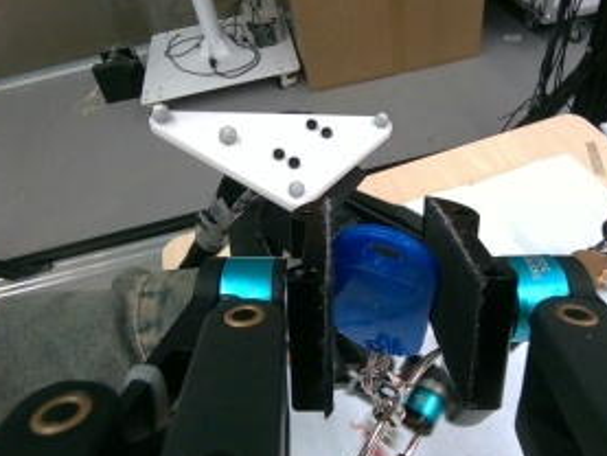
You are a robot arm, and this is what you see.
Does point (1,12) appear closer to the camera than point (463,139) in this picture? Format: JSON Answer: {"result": false}
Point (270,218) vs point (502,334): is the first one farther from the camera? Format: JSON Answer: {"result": true}
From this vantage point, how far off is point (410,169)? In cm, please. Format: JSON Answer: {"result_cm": 63.2}
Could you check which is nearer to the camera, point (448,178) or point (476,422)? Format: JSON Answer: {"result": "point (476,422)"}
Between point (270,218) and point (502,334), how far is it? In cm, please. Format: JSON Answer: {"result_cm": 13.4}
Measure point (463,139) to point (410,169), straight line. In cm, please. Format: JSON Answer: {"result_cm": 106.2}
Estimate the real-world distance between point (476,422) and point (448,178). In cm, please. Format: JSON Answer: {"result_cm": 43.5}
